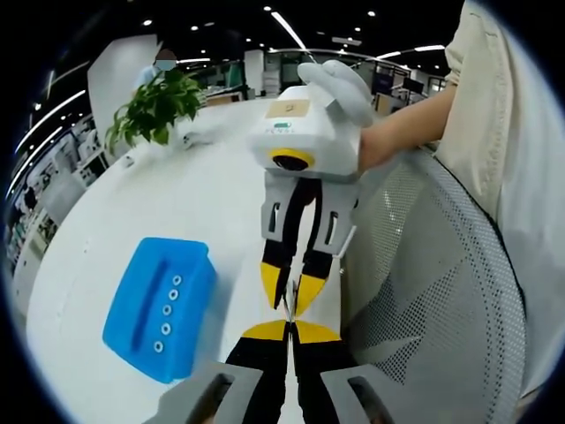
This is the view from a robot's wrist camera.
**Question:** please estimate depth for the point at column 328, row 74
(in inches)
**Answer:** It's 3.1 inches away.

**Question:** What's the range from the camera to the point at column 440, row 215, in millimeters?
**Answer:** It's 163 millimeters away.

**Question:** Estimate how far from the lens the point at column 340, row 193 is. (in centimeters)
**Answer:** Somewhere near 14.3 centimeters.

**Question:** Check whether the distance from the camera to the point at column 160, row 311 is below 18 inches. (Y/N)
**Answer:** Y

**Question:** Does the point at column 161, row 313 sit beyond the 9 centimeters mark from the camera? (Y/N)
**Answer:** Y

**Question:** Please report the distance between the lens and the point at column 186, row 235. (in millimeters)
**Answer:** The camera is 283 millimeters from the point at column 186, row 235.

